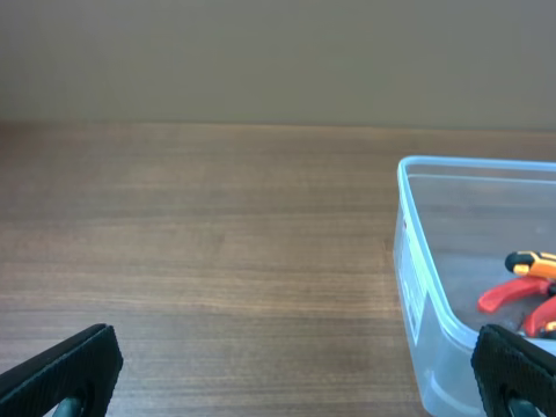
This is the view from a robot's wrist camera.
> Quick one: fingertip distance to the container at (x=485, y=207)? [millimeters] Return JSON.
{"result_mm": 289}
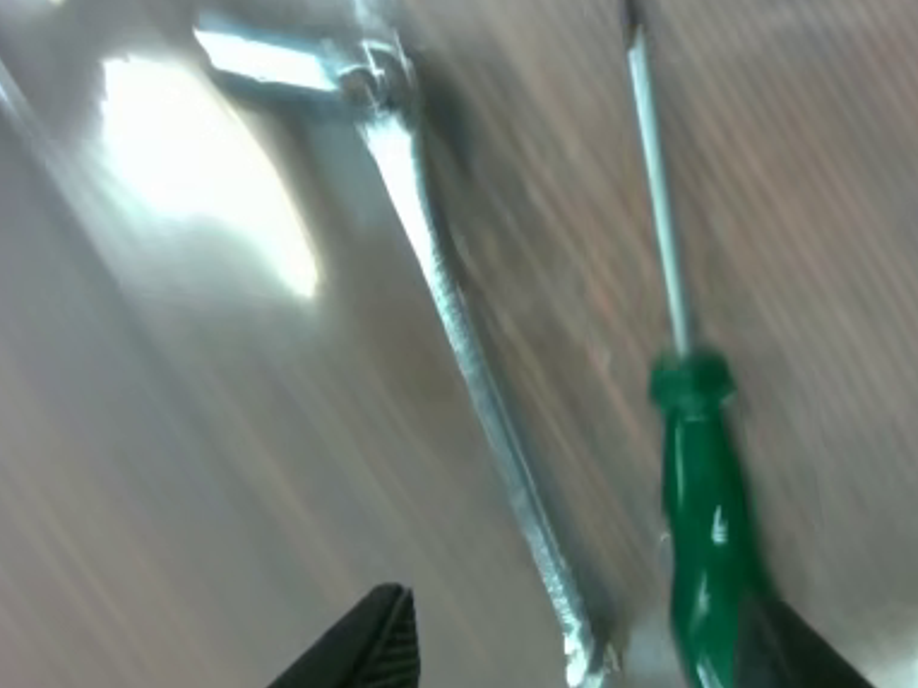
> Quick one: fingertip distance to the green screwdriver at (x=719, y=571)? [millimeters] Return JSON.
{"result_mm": 55}
